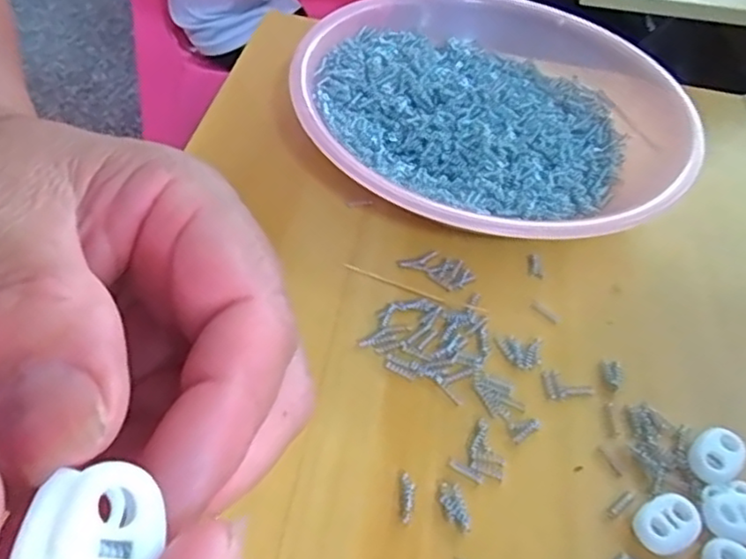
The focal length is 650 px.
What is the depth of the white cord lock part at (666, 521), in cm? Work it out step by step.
Endpoints: (631, 524), (702, 524)
Physical size ≈ 2.2 cm
Size in pixels = 702 - 631 = 71 px
Depth = focal length · physical size / size in pixels = 650 · 2.2 / 71 = 20.1 cm
